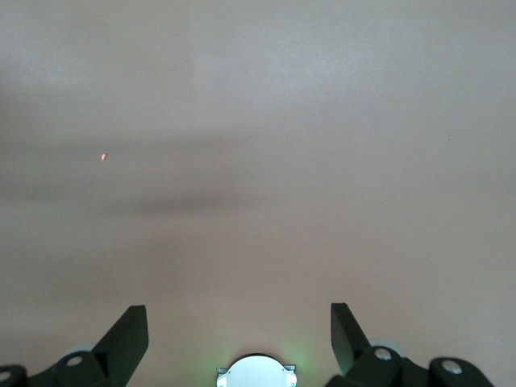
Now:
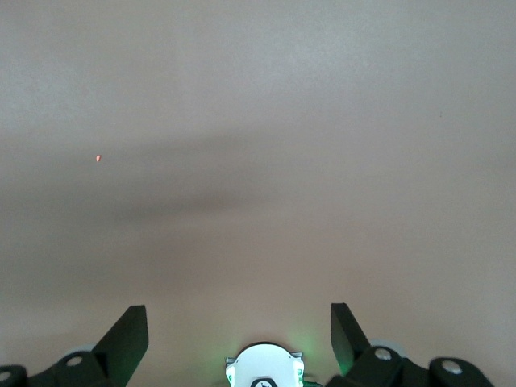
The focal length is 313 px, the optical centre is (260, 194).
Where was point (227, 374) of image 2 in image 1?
[218, 385]
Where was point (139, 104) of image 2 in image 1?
[151, 104]
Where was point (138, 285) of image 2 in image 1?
[133, 288]
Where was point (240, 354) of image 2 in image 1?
[233, 365]
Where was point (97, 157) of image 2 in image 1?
[103, 156]
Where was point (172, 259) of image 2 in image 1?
[170, 264]
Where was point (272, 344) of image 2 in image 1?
[265, 356]
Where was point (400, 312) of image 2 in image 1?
[395, 329]
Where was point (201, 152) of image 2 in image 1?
[210, 158]
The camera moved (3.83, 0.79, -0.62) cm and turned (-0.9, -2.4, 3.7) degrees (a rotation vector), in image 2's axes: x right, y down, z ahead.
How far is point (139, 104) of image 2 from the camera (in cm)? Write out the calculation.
Same point in image 1: (151, 104)
Lens distortion: small
With the camera's turn undone = (151, 104) rotated by (0.9, 2.4, -3.7) degrees = (159, 107)
Shift in x = 159 - 139 = 20 px
Pixels from centre = 159 - 260 = -101 px
Depth = (focal length * move right - pixels from centre * move ahead) / shift = (313 * 3.83 - (-101) * (-0.62)) / 20 = (1198.79 - 62.62) / 20 = 1136.17 / 20 = 56.8 cm
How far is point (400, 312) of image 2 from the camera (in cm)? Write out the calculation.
Same point in image 1: (395, 329)
Lens distortion: small
With the camera's turn undone = (395, 329) rotated by (0.9, 2.4, -3.7) degrees = (418, 316)
Shift in x = 418 - 400 = 18 px
Pixels from centre = 418 - 260 = 158 px
Depth = (focal length * move right - pixels from centre * move ahead) / shift = (313 * 3.83 - 158 * (-0.62)) / 18 = (1198.79 - (-97.96)) / 18 = 1296.75 / 18 = 72.0 cm
